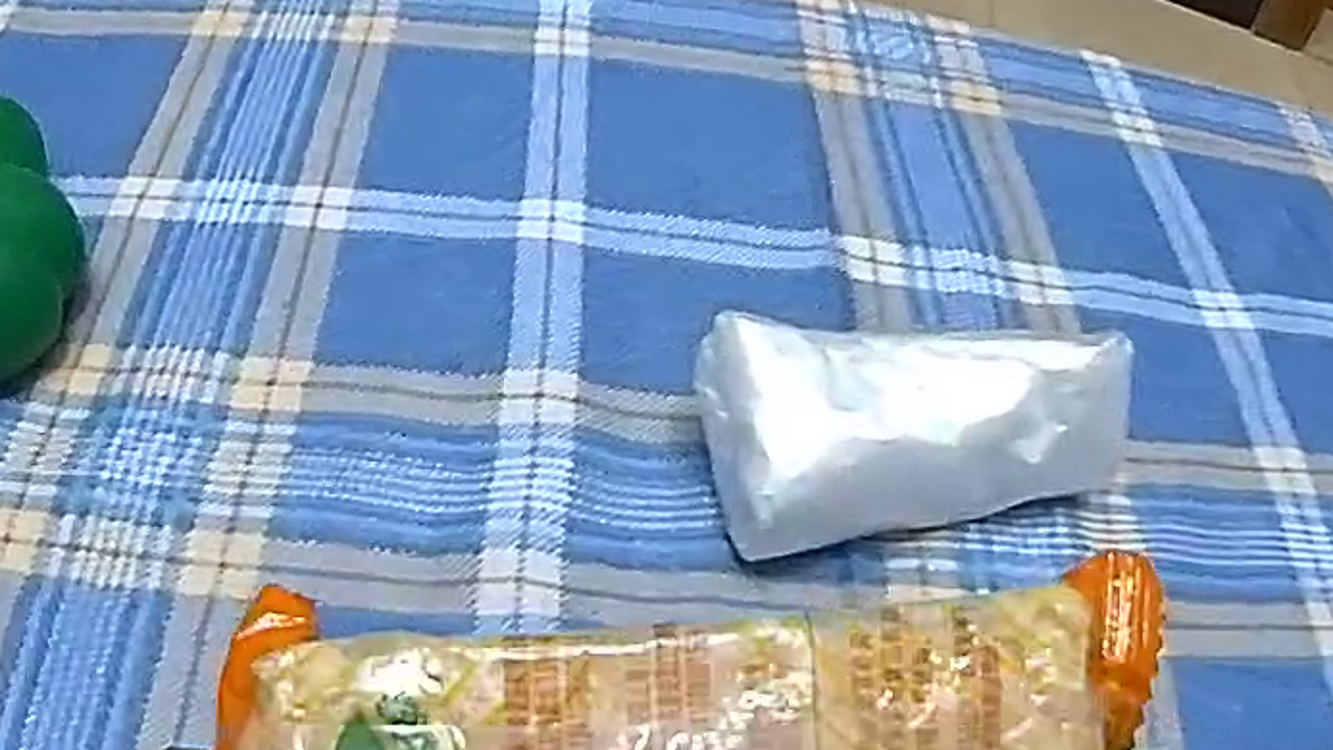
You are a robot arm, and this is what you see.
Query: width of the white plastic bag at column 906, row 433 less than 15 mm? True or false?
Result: false
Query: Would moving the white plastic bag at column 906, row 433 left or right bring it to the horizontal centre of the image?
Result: left
